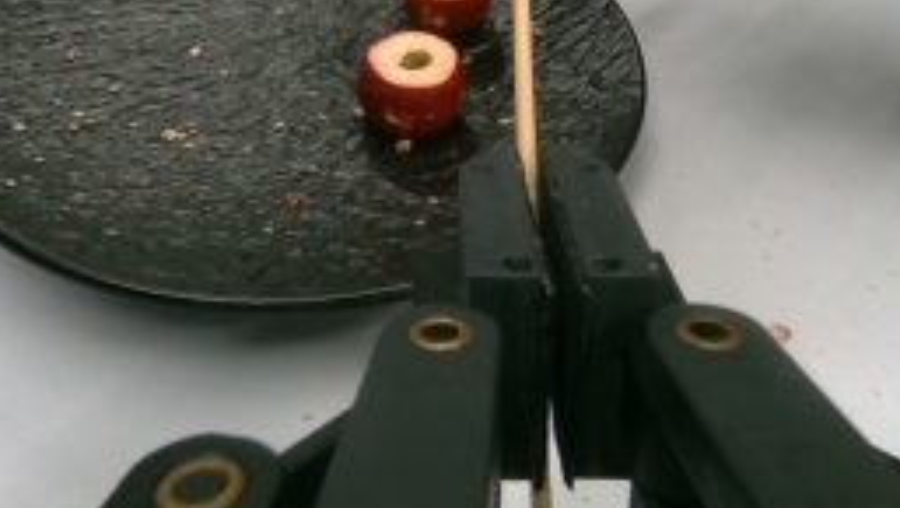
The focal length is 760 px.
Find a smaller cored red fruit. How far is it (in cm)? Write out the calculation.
Position in the image: (411, 71)
Edge pixels: (358, 85), (464, 85)
Size in the image = 464 - 358 = 106 px
True size: about 2.9 cm
Distance from the camera = focal length * true size / size in the image = 760 * 2.9 / 106 = 20.8 cm
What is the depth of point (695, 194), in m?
0.229
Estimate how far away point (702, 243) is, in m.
0.214
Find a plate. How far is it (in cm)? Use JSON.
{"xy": [145, 138], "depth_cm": 20.5}
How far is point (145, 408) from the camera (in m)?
0.163
